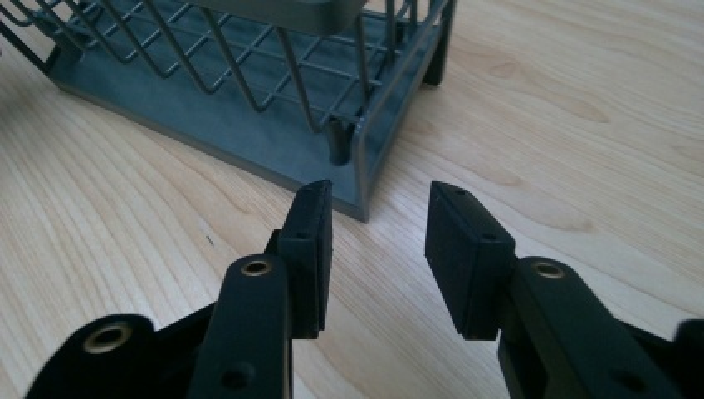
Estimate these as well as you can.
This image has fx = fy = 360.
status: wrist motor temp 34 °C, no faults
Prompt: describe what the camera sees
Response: A dark grey wire rack on a flat tray sits at the top left, on a light wood-grain surface. Two black gripper fingers reach in from the bottom, open, with nothing between them.

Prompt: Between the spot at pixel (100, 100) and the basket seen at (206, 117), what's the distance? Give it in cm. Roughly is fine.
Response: 8

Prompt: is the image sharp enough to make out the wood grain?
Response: Yes, it's a bit soft and grainy but the wood grain is still visible.

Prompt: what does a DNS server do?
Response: It translates domain names into IP addresses.

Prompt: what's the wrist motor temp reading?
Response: It's reading 34 °C.

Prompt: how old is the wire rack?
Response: Can't tell its age from a photo.

